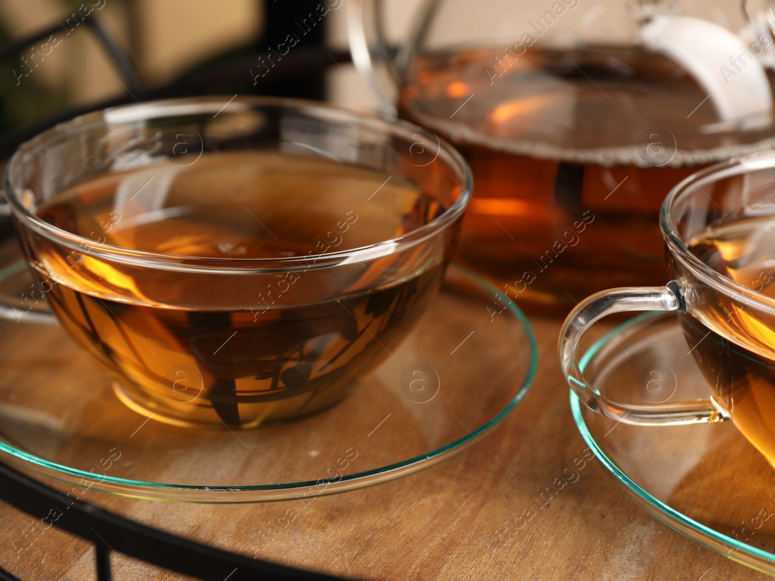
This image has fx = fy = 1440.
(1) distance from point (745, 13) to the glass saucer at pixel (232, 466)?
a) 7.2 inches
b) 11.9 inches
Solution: a) 7.2 inches
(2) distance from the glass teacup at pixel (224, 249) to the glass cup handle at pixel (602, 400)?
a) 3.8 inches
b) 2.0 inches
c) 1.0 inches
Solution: a) 3.8 inches
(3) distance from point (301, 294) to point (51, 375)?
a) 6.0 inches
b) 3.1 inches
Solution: b) 3.1 inches
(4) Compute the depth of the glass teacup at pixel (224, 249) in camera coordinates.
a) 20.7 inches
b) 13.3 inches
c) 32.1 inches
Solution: b) 13.3 inches
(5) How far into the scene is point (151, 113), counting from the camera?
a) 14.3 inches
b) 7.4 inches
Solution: a) 14.3 inches
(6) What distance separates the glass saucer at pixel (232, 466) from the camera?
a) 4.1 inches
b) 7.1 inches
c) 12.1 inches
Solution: c) 12.1 inches
